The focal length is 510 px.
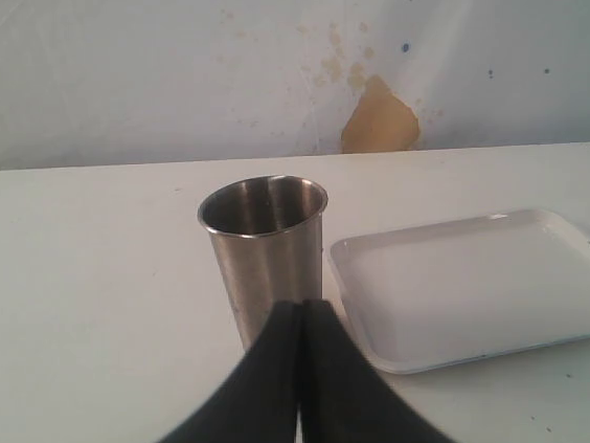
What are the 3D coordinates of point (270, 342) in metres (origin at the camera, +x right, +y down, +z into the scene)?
(-0.004, 0.022, 0.094)

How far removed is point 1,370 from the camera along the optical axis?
38.6cm

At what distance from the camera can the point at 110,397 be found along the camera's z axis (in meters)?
0.36

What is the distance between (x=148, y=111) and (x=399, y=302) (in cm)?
46.2

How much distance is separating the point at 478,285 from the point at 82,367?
31.5cm

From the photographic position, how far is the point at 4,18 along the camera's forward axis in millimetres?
646

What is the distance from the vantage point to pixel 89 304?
44.6 centimetres

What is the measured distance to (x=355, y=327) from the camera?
1.266 feet

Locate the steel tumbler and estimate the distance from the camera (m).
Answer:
[265, 247], 0.305 m

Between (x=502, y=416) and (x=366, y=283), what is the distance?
0.15 m

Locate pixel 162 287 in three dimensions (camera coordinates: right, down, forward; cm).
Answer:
(-11.7, 5.8, 46.0)

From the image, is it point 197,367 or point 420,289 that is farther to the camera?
point 420,289

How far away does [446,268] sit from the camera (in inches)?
17.95

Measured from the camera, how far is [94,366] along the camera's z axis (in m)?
0.38

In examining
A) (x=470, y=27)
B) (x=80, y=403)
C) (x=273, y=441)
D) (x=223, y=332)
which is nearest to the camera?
(x=273, y=441)

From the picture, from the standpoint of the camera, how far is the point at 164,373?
14.67 inches

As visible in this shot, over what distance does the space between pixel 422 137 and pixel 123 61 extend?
0.42 m

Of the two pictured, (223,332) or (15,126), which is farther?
(15,126)
